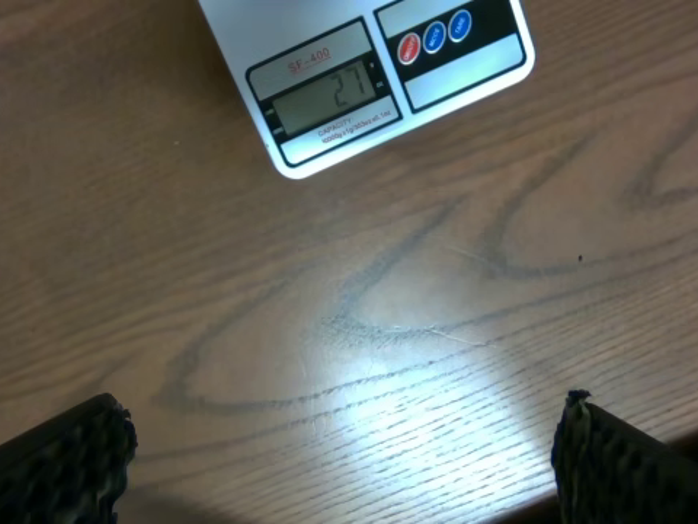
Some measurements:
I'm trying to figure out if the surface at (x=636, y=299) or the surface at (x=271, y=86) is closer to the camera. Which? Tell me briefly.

Pretty sure it's the surface at (x=271, y=86).

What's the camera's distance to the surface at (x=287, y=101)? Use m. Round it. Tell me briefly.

Looks like 0.25 m.

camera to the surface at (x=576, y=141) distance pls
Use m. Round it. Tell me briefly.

That's 0.27 m.

